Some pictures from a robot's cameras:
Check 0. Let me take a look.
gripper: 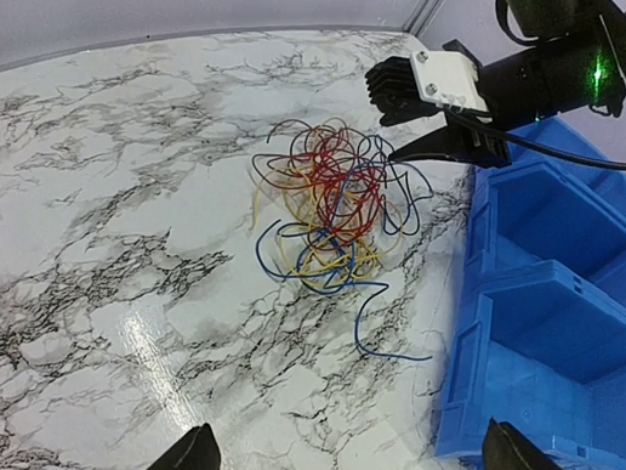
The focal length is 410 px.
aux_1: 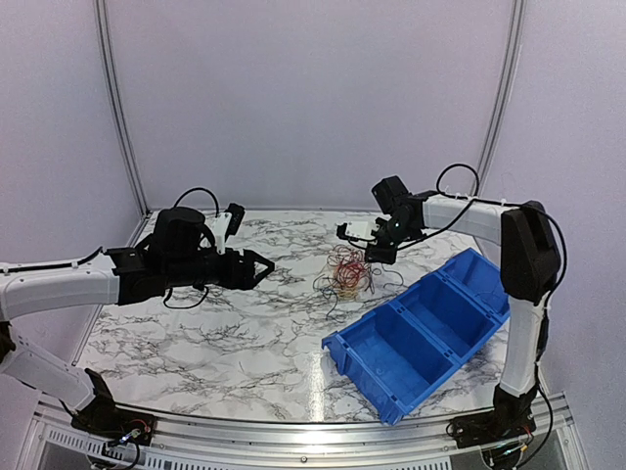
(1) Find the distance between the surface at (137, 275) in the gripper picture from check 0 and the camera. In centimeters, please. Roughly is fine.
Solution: 30
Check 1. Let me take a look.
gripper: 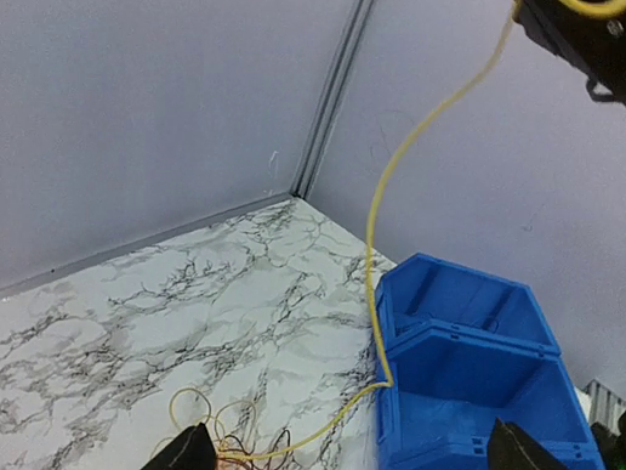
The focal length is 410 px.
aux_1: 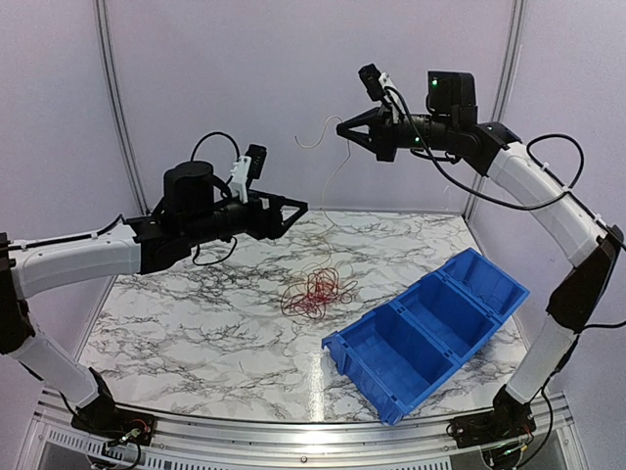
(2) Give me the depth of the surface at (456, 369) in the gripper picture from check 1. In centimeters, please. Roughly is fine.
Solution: 47
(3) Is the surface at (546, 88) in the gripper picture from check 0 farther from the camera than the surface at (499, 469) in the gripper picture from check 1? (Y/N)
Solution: Y
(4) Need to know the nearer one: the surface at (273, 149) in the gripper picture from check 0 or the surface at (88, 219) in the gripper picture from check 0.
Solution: surface at (88, 219) in the gripper picture from check 0
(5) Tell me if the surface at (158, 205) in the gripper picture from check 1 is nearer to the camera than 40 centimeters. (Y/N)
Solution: N
